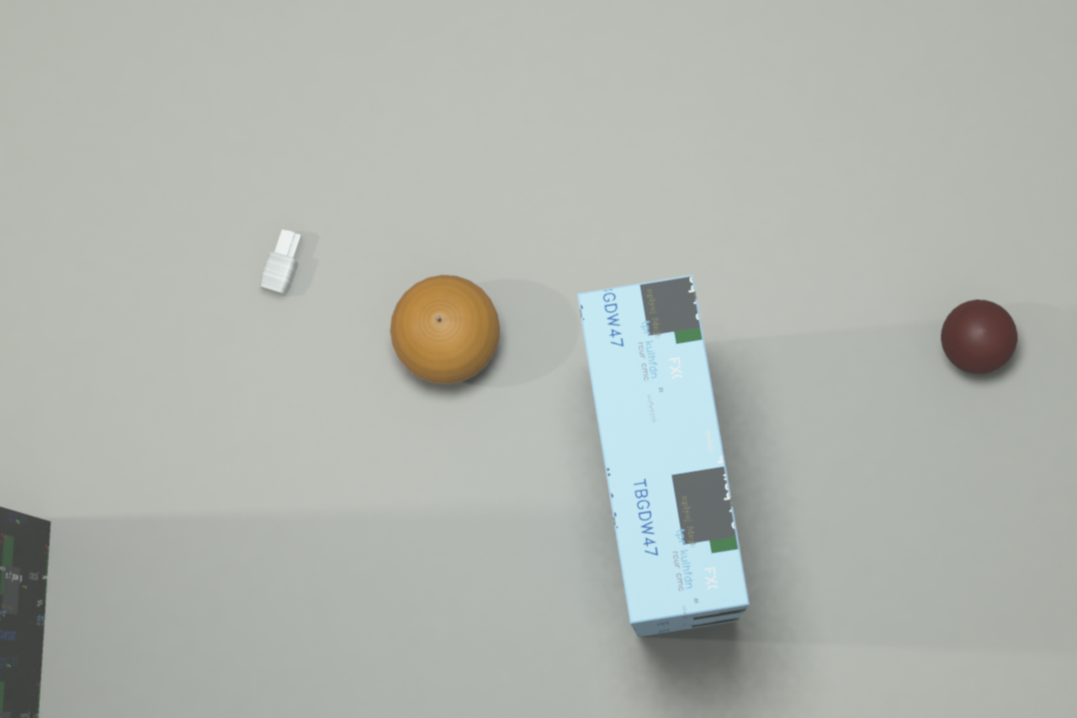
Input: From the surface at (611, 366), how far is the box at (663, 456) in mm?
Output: About 51mm.
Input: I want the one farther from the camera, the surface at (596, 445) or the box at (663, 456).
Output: The surface at (596, 445).
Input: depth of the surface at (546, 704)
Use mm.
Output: About 1176mm.
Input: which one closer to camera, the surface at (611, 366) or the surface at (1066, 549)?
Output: The surface at (611, 366).
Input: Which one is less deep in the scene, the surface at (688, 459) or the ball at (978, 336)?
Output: The surface at (688, 459).
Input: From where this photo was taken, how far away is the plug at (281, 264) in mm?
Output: About 1214mm.
